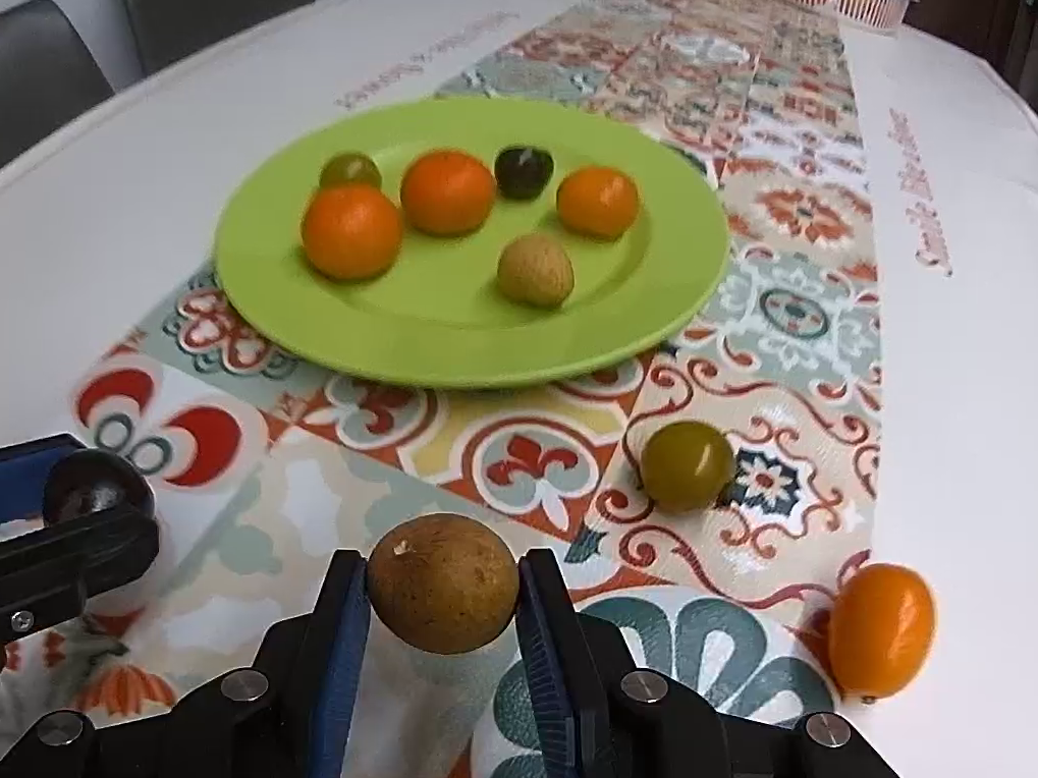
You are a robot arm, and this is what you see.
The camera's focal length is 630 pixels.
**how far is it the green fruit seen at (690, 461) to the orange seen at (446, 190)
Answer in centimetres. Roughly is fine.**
15

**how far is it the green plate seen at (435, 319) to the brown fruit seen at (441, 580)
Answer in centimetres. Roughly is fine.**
14

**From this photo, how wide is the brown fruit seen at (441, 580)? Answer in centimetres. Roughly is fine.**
3

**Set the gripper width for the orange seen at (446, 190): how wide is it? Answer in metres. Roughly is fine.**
0.04

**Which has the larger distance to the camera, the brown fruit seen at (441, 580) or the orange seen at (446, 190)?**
orange

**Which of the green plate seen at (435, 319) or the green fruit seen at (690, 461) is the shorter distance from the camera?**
green fruit

